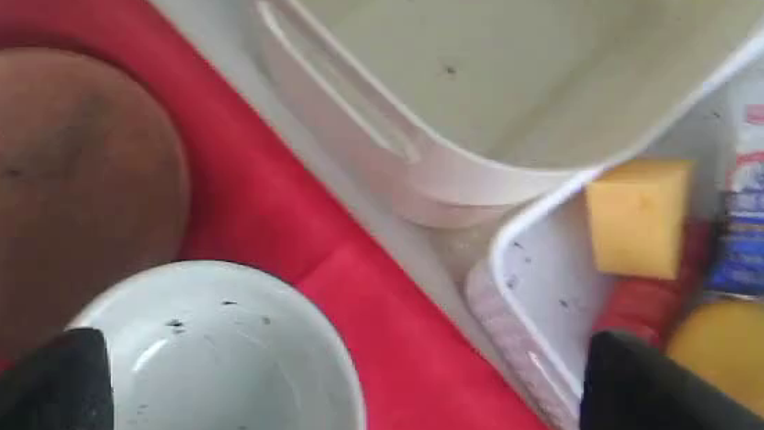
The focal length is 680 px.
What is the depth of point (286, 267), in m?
0.32
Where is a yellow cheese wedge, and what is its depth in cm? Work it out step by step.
Position in the image: (639, 200)
Opposite edges: (587, 211), (683, 221)
Apparent size = √((683 - 587)² + (221 - 211)²) = 97 px
Physical size ≈ 4.5 cm
Depth = focal length · physical size / apparent size = 680 · 4.5 / 97 = 31.5 cm
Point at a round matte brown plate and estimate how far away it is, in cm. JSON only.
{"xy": [47, 174], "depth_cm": 32.9}
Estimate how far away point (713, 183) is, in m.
0.35
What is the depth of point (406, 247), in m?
0.34
